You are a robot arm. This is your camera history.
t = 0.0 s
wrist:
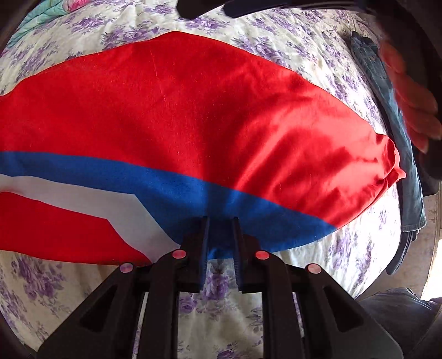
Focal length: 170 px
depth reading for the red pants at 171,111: 11.0 centimeters
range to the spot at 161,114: 10.7 centimeters
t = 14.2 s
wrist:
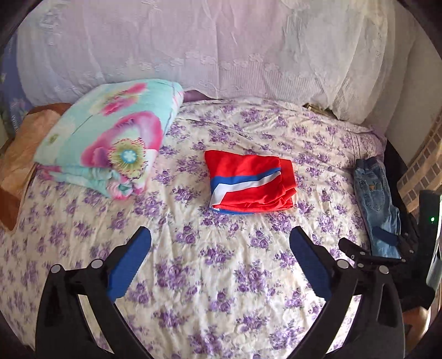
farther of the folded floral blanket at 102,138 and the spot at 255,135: the spot at 255,135
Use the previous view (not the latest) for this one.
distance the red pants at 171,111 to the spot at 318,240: 16.9 centimeters
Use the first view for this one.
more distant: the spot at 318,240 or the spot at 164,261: the spot at 318,240
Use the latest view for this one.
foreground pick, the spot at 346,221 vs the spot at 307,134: the spot at 346,221
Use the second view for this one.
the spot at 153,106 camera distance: 41.3 centimeters
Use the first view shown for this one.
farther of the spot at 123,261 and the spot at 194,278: the spot at 123,261
